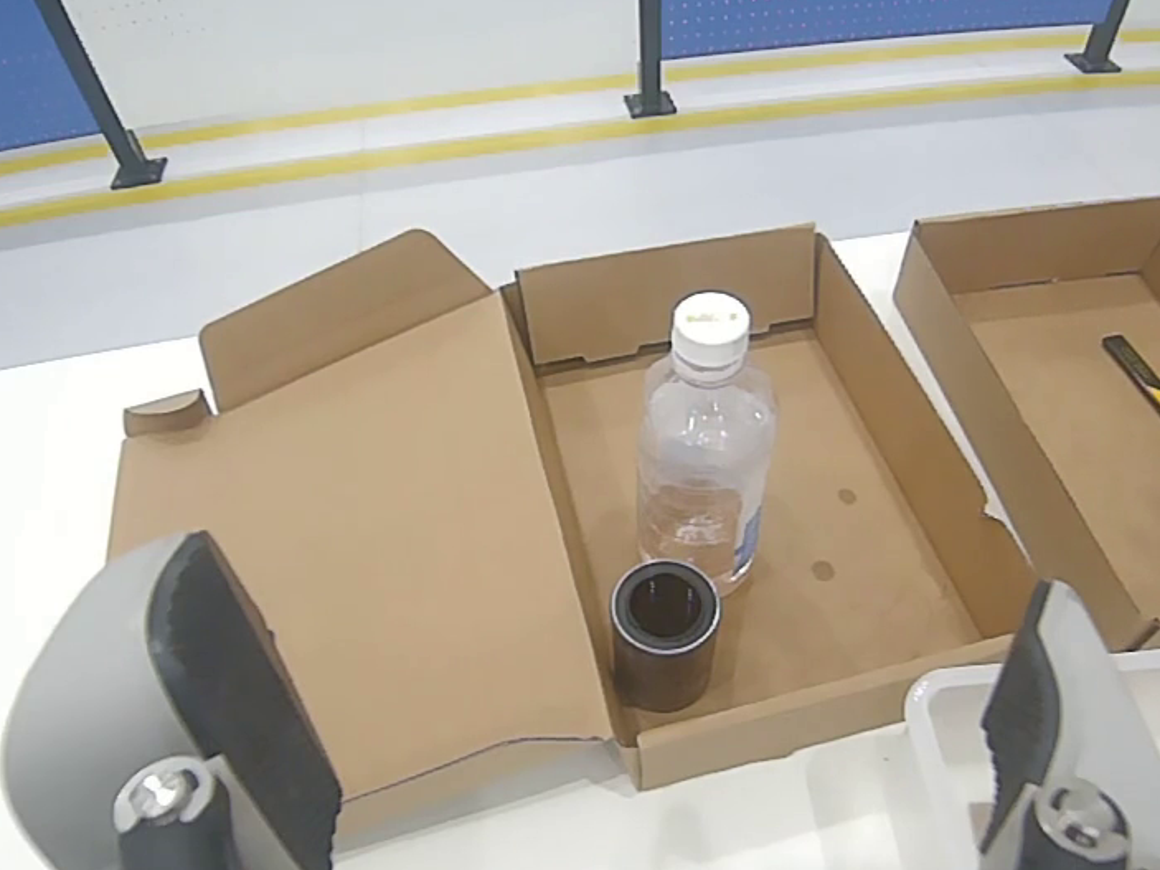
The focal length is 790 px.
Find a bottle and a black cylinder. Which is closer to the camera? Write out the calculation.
Bottle: at (710, 416), depth ≈ 33.2 cm
Black cylinder: at (667, 609), depth ≈ 38.2 cm
Comparison: 33.2 < 38.2
Answer: bottle
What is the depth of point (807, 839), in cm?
37.7
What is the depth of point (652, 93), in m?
2.30
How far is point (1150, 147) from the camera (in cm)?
218.5
